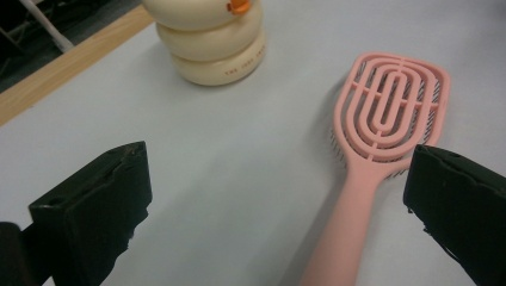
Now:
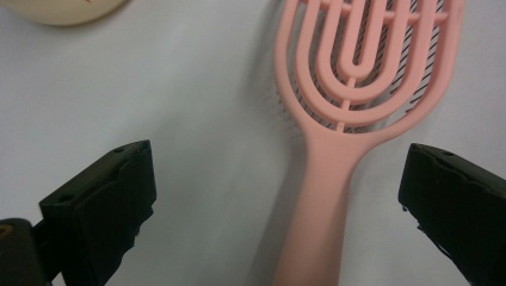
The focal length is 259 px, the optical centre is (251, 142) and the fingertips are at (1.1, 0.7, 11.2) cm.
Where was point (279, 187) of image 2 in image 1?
[324, 201]
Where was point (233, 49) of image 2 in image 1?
[304, 113]
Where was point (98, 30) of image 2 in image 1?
[223, 91]
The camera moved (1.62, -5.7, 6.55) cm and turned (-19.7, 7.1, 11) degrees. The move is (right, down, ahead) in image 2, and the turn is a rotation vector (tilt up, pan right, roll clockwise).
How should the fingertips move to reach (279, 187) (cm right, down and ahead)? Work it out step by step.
Match in image 1: (324, 201)
Lens distortion: small
Corrected for the turn = (324, 201) rotated by (19.7, -7.1, -11) degrees = (291, 99)
Parallax in y = 99 - 187 = -88 px
Pixels from centre = 99 - 142 = -43 px
Depth = (focal length × move down - pixels from centre × move ahead) / parallax = (259 × (-5.7) - (-43) × 6.55) / (-88) = (-1476.3 - (-281.65)) / (-88) = -1194.65 / (-88) = 13.6 cm
Right of the camera = (x - centre x) × depth / focal length = (279 - 251) × 13.6 / 259 = 1.5 cm
Down from the camera = (y - centre y) × depth / focal length = (187 - 142) × 13.6 / 259 = 2.4 cm
From the fingertips = (right, down, depth) - fingertips = (1.5, 2.4, 13.6) - (1.1, 0.7, 11.2) = (0.4, 1.7, 2.4) cm
Between the fingers? no
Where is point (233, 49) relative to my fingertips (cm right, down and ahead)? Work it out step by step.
Match in image 1: (304, 113)
Lens distortion: small
Corrected for the turn = (304, 113) rotated by (19.7, -7.1, -11) degrees = (259, 9)
Parallax in y = 9 - 49 = -40 px
Pixels from centre = 9 - 142 = -133 px
Depth = (focal length × move down - pixels from centre × move ahead) / parallax = (259 × (-5.7) - (-133) × 6.55) / (-40) = (-1476.3 - (-871.15)) / (-40) = -605.15 / (-40) = 15.1 cm
Right of the camera = (x - centre x) × depth / focal length = (233 - 251) × 15.1 / 259 = -1.0 cm
Down from the camera = (y - centre y) × depth / focal length = (49 - 142) × 15.1 / 259 = -5.4 cm
From the fingertips = (right, down, depth) - fingertips = (-1.0, -5.4, 15.1) - (1.1, 0.7, 11.2) = (-2.1, -6.1, 3.9) cm
Between the fingers? no
